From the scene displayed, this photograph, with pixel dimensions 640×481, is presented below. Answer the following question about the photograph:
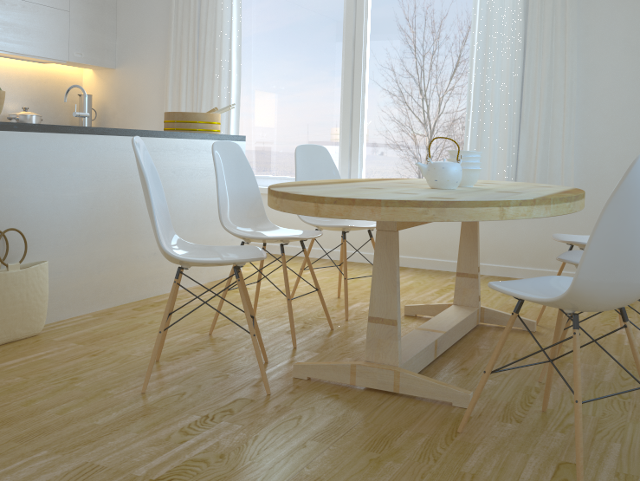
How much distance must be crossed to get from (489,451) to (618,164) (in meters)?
3.43

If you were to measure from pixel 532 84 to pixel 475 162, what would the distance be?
2.26 m

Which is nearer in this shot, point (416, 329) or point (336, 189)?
point (336, 189)

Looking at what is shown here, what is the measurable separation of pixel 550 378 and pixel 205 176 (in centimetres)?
276

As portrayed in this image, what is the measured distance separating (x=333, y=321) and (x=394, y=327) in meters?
1.14

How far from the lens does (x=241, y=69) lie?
630 centimetres

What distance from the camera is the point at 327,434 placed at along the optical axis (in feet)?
7.86

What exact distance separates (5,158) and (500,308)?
2760 millimetres

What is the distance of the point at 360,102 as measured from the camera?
5.97m

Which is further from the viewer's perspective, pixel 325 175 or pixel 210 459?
pixel 325 175

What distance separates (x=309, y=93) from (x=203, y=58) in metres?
0.98

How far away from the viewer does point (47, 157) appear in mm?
3552

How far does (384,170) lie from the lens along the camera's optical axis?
19.6 feet

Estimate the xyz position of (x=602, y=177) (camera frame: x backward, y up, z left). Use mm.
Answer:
(-5231, 431, -1911)

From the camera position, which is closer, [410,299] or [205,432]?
[205,432]

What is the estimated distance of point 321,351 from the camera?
336 centimetres

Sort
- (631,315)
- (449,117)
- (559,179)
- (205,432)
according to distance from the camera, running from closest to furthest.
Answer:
(205,432) < (631,315) < (559,179) < (449,117)

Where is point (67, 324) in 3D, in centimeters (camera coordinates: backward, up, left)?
(-367, -40, 120)

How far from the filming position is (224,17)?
6257mm

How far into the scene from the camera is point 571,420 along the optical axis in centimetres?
261

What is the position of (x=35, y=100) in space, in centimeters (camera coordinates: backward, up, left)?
(-654, 121, 248)

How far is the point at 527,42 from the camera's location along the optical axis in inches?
207

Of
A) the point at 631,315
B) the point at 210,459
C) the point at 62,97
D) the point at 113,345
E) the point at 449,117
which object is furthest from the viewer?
the point at 62,97
